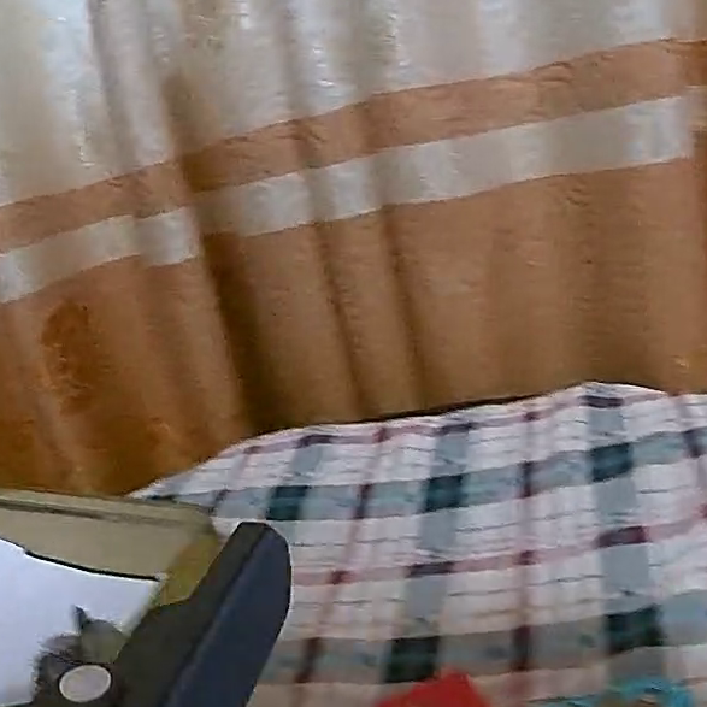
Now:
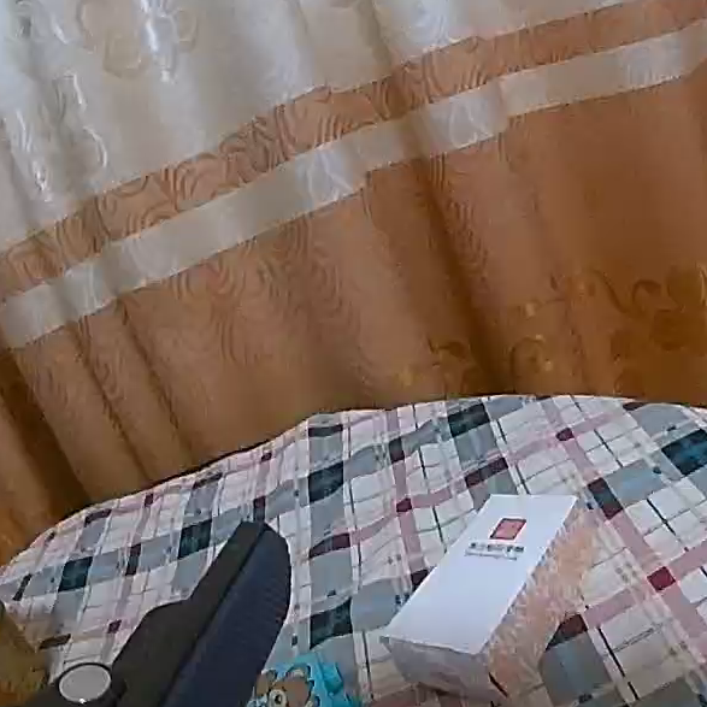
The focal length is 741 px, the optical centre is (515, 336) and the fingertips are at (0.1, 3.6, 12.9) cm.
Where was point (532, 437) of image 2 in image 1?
out of view
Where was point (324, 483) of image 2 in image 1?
[608, 463]
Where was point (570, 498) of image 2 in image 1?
out of view
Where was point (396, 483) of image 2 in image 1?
[699, 481]
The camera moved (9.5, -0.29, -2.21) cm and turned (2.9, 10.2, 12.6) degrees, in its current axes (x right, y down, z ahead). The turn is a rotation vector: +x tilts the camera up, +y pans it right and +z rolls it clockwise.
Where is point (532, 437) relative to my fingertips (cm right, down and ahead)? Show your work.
In image 1: out of view, so can't triangulate
Estimated depth ≈ 34.5 cm
Right of the camera = (x - centre x) * depth / focal length = (532 - 515) * 34.5 / 741 = 0.8 cm
Down from the camera = (y - centre y) * depth / focal length = (437 - 336) * 34.5 / 741 = 4.7 cm
From the fingertips = (right, down, depth) - fingertips = (0.8, 4.7, 34.5) - (0.1, 3.6, 12.9) = (0.7, 1.1, 21.6) cm
Between the fingers? no
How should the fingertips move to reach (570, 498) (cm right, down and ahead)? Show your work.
In image 1: out of view, so can't triangulate
Estimated depth ≈ 26.0 cm
Right of the camera = (x - centre x) * depth / focal length = (570 - 515) * 26.0 / 741 = 1.9 cm
Down from the camera = (y - centre y) * depth / focal length = (498 - 336) * 26.0 / 741 = 5.7 cm
From the fingertips = (right, down, depth) - fingertips = (1.9, 5.7, 26.0) - (0.1, 3.6, 12.9) = (1.8, 2.1, 13.1) cm
Between the fingers? no
